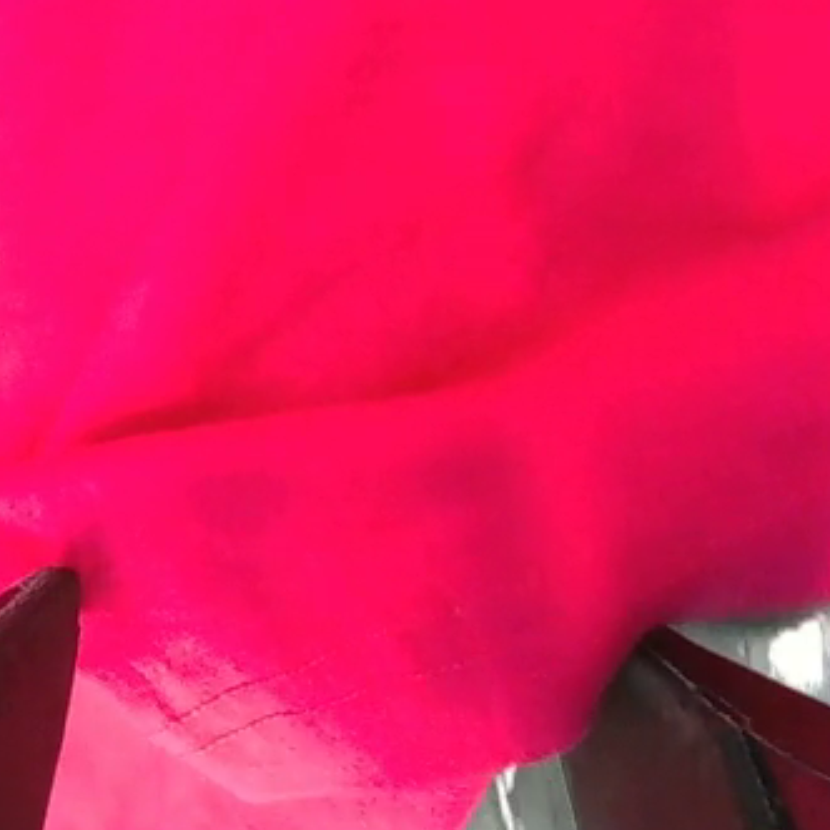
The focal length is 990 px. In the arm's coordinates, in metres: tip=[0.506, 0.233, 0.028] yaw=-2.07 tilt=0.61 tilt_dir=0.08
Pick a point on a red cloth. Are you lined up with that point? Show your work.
Red cloth: pixel (442, 269)
Going straight down, the gripper lands at: (304, 594)
Error right in the picture ≈ 0.019 m
Error up in the picture ≈ 0.049 m
Picture right, in the arm's axes = (cos(yaw), sin(yaw)) = (cos(-2.07), sin(-2.07)) = (-0.479, -0.878)
Picture up, in the arm's axes = (-sin(yaw), cos(yaw)) = (0.878, -0.479)
Move = error right × picture right + error up × picture up = 0.019 × (-0.479, -0.878) + 0.049 × (0.878, -0.479) = (0.034, -0.040) m
Target = tip + move = (0.506, 0.233) + (0.034, -0.040) = (0.540, 0.193) m
Distance to move = √(0.034² + (-0.040)²) = 0.052 m
Lined up (within 0.02 m)? 0.052 ≥ 0.02, so no
